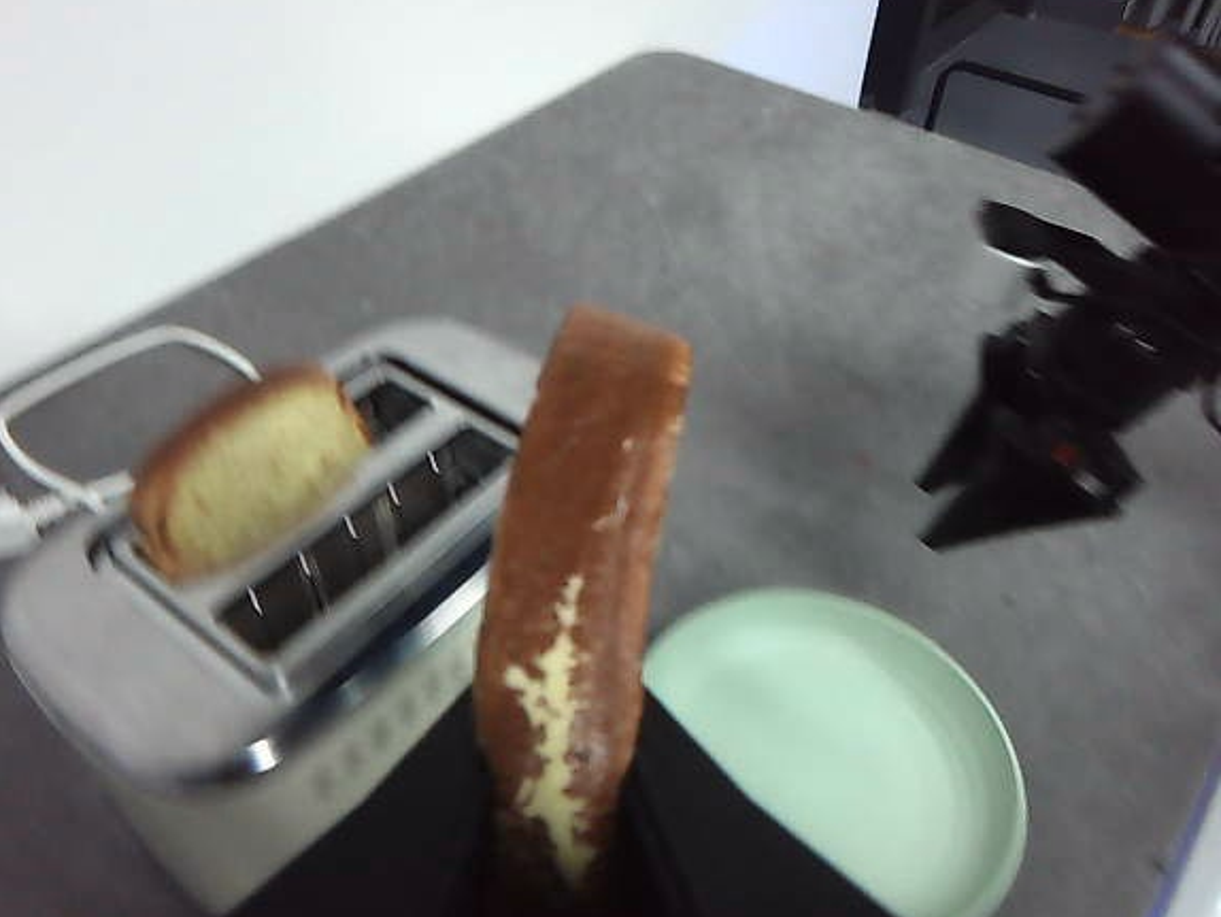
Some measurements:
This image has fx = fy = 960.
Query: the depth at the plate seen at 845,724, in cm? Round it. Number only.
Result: 54
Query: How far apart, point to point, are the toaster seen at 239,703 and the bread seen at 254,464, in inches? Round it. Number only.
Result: 4
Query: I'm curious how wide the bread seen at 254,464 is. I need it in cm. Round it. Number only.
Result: 6
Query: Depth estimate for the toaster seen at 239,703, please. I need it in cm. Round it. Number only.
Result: 34
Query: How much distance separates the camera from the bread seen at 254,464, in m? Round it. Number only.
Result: 0.40
